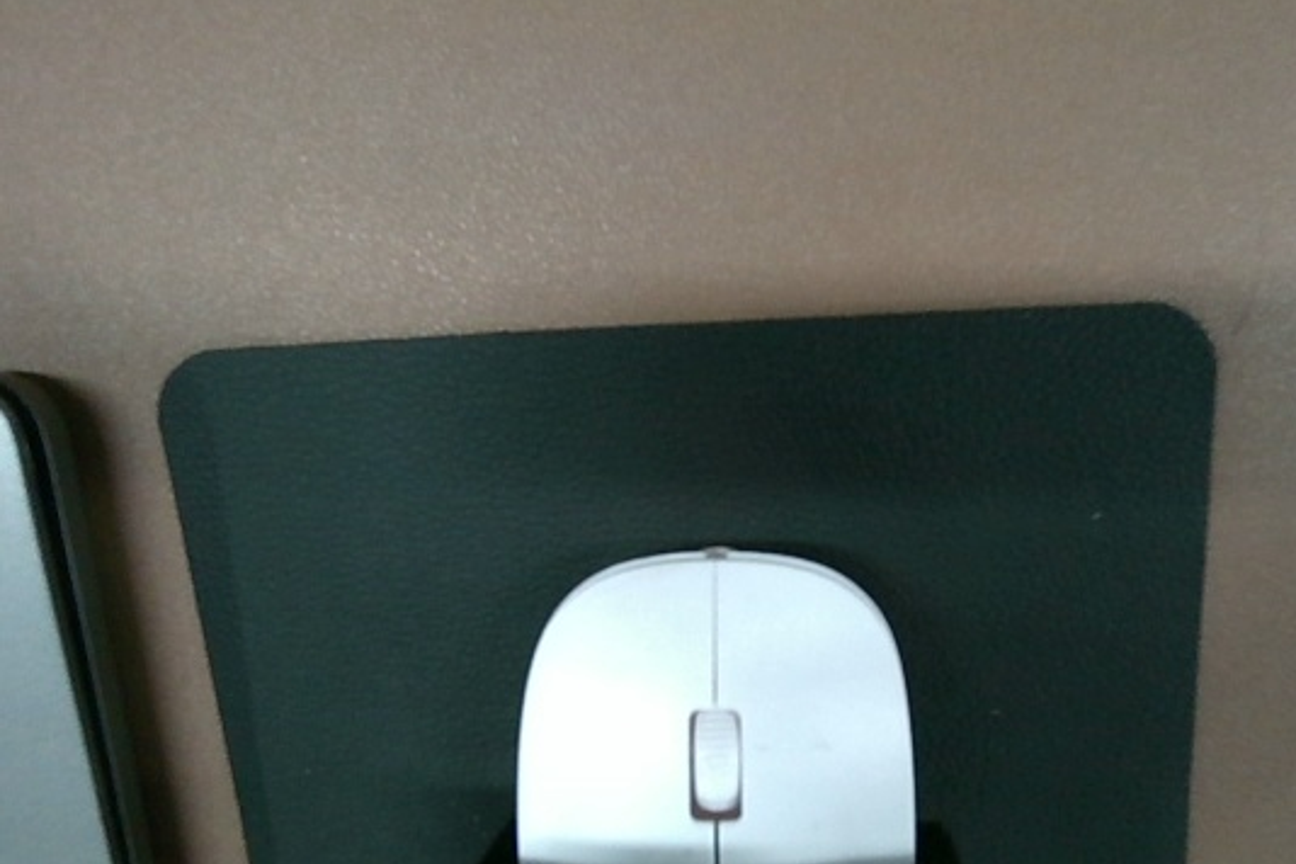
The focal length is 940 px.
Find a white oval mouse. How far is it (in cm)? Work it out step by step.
Position in the image: (719, 794)
Opposite edges: (518, 833), (913, 833)
Size in the image = 913 − 518 = 395 px
True size ≈ 5.8 cm
Distance = focal length × true size ÷ size in the image = 940 × 5.8 ÷ 395 = 13.8 cm
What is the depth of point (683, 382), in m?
0.142
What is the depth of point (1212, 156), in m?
0.137
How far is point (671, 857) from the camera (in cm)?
13.5
